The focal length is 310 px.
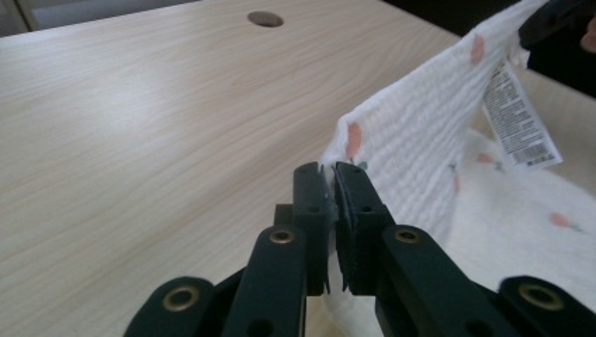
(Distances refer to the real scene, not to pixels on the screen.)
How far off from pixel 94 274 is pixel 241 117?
0.522 ft

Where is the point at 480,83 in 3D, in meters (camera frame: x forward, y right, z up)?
(0.208, 0.126, 0.058)

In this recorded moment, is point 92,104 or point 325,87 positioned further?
point 325,87

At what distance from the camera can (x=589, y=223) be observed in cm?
24.7

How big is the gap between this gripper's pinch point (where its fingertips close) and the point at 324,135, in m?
0.164

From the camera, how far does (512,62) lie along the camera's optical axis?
0.227 metres

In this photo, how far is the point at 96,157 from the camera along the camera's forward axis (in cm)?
21.4

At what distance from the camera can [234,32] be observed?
14.48 inches

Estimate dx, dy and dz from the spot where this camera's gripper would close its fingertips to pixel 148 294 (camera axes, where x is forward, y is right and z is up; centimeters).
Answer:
(4.9, -9.0, -6.1)

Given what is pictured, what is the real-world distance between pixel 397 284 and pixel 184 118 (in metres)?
0.234

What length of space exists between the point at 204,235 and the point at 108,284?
0.181ft

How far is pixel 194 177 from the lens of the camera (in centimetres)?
21.7

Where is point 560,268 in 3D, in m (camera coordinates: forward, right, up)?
(0.215, 0.188, -0.072)

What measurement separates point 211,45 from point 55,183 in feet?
0.705

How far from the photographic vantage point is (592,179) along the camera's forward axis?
0.297 meters

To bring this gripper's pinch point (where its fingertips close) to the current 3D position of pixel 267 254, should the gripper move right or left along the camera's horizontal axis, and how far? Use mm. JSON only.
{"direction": "left", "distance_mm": 17}

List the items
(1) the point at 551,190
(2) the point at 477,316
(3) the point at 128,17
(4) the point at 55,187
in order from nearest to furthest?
(2) the point at 477,316 → (4) the point at 55,187 → (1) the point at 551,190 → (3) the point at 128,17

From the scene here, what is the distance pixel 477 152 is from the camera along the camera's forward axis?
282 mm

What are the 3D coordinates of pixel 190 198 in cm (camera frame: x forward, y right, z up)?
(20.5, -7.2, -2.1)

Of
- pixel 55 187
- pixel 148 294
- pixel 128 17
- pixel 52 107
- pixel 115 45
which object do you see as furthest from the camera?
pixel 128 17

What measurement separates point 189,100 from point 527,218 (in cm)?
30.0

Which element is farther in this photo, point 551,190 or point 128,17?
point 128,17

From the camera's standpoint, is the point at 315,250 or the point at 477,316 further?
the point at 315,250

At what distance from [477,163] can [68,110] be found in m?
0.347

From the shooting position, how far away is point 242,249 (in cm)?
18.8

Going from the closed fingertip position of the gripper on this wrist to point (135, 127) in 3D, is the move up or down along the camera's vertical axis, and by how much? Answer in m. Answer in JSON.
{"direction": "up", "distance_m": 0.039}

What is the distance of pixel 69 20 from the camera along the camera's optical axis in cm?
124.2
